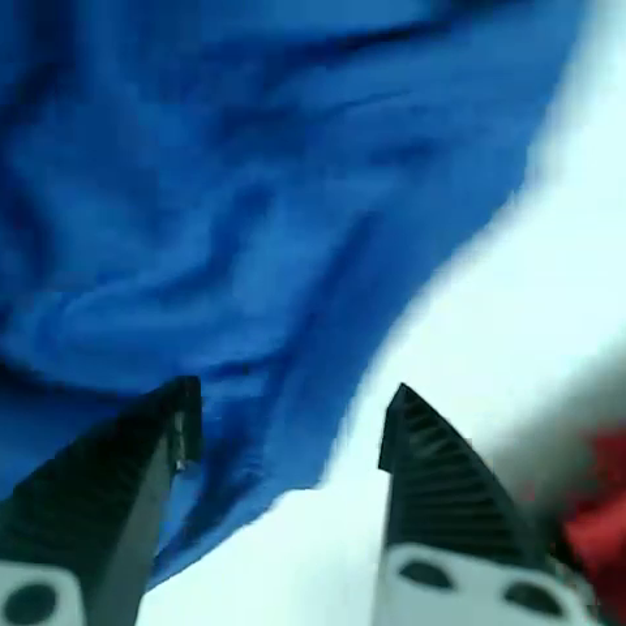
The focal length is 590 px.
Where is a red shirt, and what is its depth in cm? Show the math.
Location: (600, 523)
Endpoints: (600, 432), (600, 599)
Span in pixels = 599 - 432 = 167 px
Real span ≈ 4.8 cm
Distance from the camera = focal length × real span / span in pixels = 590 × 4.8 / 167 = 17.0 cm
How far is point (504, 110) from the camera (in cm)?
16.0
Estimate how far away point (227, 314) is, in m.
0.174
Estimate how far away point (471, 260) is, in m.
0.180
